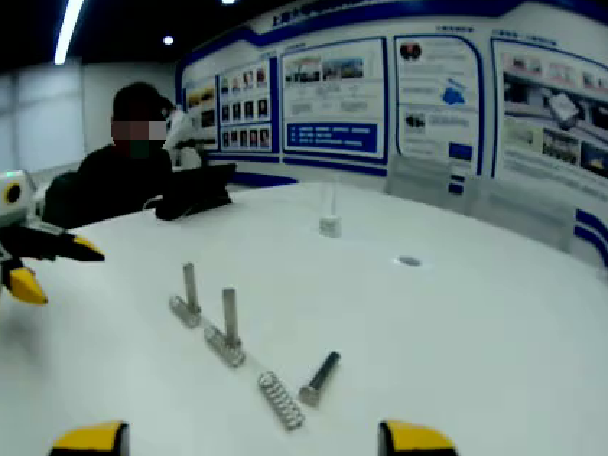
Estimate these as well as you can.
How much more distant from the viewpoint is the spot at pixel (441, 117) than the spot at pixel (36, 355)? about 1.706 m
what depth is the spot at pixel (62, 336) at about 0.235 m
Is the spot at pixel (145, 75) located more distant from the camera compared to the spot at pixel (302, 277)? yes
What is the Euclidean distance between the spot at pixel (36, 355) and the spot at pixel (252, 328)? about 0.236 m
